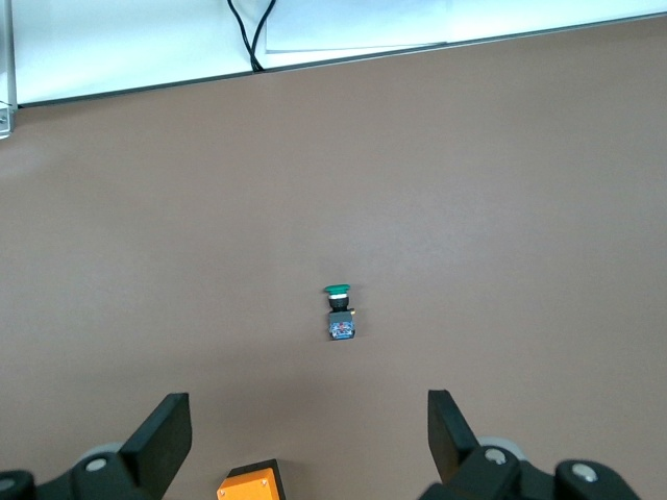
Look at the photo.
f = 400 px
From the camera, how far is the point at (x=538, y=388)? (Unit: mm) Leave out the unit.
587
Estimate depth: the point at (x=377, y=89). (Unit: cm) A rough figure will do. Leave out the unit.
63
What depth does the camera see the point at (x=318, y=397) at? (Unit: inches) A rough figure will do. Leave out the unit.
24
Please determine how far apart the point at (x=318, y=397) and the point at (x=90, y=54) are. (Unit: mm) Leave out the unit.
669
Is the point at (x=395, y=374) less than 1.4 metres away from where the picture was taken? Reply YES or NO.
YES.
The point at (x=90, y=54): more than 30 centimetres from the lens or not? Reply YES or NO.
YES.
